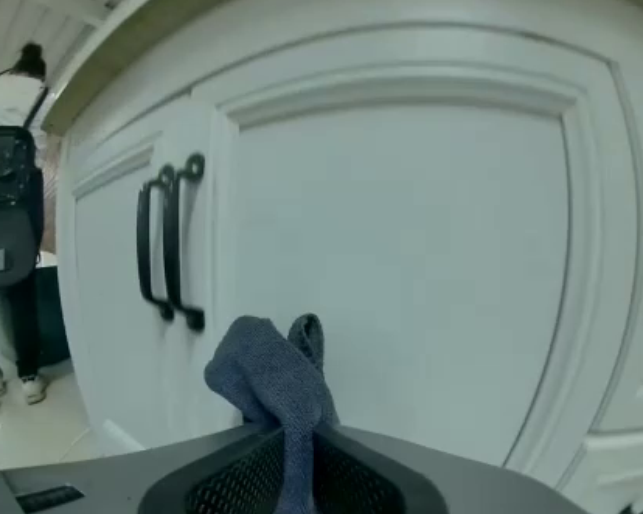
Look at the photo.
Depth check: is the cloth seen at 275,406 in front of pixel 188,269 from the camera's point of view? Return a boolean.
true
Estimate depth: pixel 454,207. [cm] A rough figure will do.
11 cm
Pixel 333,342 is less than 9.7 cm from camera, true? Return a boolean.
false
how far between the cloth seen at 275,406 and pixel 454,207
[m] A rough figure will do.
0.12 m
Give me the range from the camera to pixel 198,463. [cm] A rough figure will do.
5 cm
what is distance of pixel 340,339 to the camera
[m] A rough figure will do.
0.12 m
